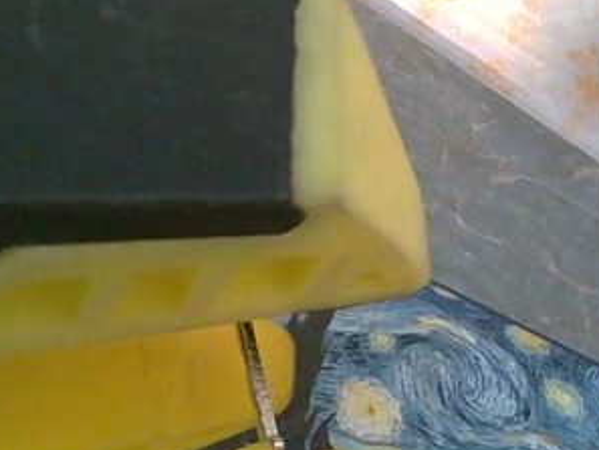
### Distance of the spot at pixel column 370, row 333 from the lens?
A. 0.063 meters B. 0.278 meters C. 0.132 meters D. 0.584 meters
B

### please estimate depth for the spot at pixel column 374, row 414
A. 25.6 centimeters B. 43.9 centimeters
A

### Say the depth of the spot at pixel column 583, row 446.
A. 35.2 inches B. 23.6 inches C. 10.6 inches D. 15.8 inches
C

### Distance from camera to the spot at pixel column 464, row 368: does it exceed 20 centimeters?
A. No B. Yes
B

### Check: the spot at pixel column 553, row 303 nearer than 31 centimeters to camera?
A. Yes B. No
B

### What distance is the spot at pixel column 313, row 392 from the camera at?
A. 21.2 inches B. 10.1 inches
B

